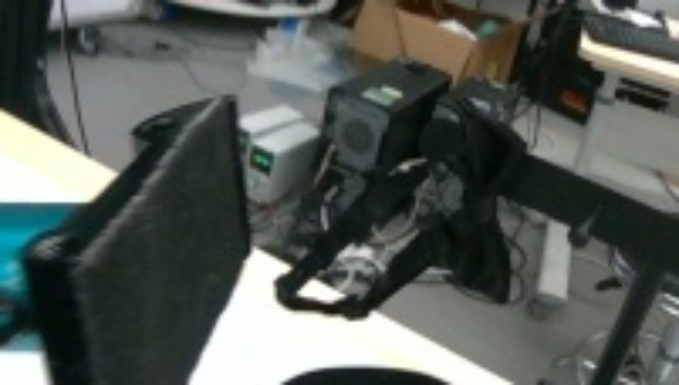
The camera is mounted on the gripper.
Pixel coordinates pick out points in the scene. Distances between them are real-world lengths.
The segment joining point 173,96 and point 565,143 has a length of 4.4 ft.
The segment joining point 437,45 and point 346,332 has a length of 7.1 ft.
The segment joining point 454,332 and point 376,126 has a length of 1.6 ft.
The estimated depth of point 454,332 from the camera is 5.4 ft.
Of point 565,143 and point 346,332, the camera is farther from point 565,143.
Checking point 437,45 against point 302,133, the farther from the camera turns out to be point 437,45.
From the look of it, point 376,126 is 5.5 ft from the camera.
